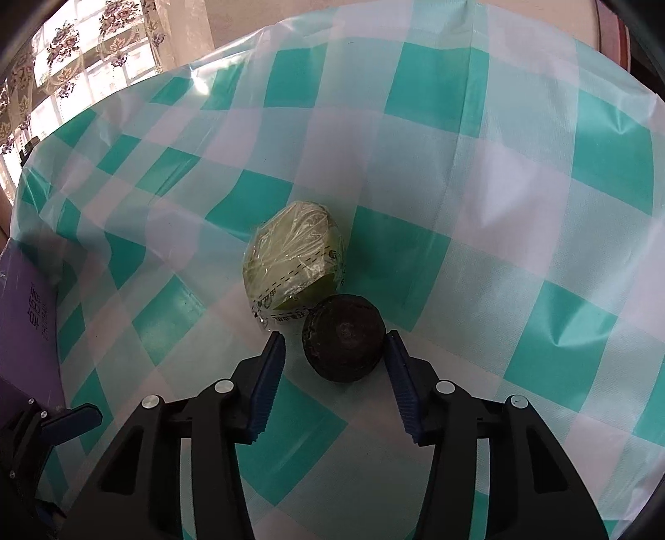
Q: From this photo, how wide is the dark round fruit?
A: 37 mm
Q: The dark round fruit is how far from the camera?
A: Somewhere near 109 mm.
